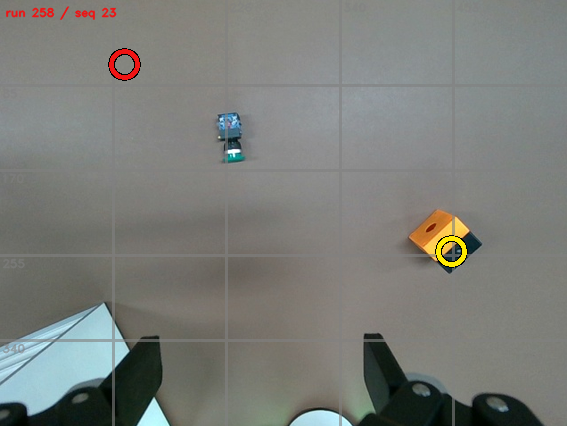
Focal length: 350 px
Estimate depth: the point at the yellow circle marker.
about 55.0cm
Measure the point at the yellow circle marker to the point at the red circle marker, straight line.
about 62.6cm
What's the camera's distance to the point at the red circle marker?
about 58.4cm
